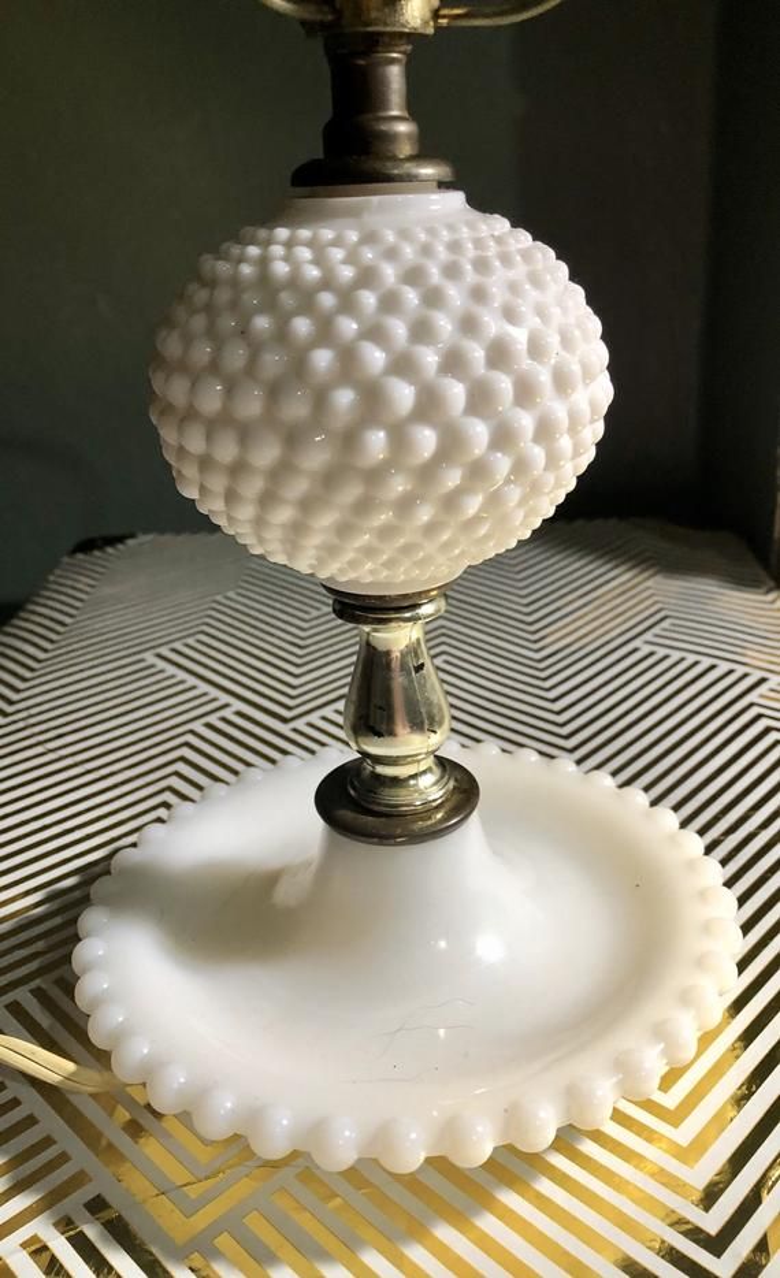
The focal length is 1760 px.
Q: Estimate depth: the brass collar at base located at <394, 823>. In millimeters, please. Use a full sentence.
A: The brass collar at base located at <394, 823> lies at roughly 477 mm from the camera.
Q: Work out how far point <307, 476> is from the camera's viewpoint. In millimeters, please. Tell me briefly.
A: In camera coordinates, point <307, 476> has a depth of 404 mm.
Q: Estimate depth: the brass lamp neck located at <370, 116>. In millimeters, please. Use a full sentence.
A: The range from the camera to the brass lamp neck located at <370, 116> is 429 mm.
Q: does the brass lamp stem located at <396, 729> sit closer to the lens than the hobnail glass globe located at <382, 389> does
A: No.
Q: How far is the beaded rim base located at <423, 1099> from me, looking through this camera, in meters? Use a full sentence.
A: Looking through the camera, the beaded rim base located at <423, 1099> is about 0.429 m away.
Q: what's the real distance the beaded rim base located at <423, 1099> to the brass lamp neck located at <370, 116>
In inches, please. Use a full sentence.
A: Taking depth into account, the beaded rim base located at <423, 1099> and the brass lamp neck located at <370, 116> are 9.4 in apart.
